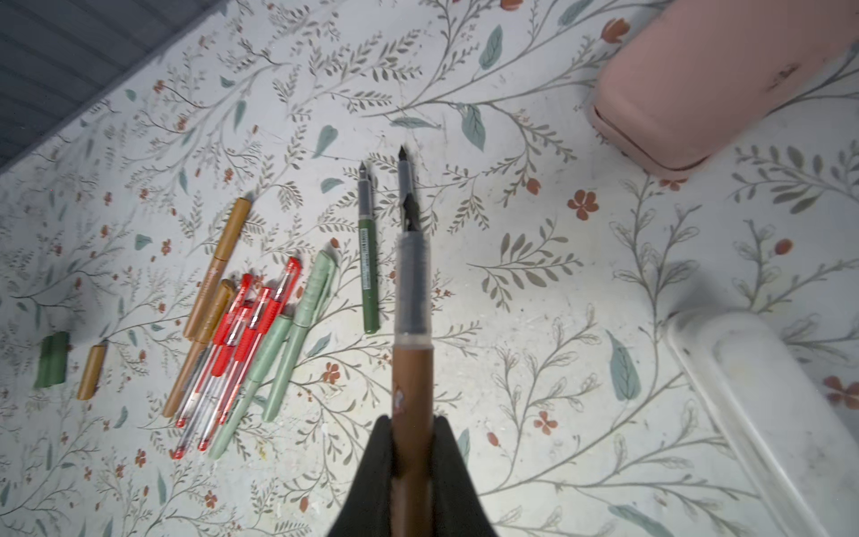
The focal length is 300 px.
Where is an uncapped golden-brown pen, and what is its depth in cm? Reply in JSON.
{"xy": [412, 371], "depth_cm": 7.6}
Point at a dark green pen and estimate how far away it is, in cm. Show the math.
Position in the image: (370, 260)
Opposite edges: (363, 163), (372, 333)
Size in pixels = √((372 - 363)² + (333 - 163)²) = 170 px
Physical size ≈ 12.2 cm
Distance = focal length · physical size / size in pixels = 300 · 12.2 / 170 = 21.5 cm
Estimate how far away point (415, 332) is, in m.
0.078
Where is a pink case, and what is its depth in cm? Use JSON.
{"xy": [698, 78], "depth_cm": 14.5}
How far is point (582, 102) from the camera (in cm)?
19.1
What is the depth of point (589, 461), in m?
0.169
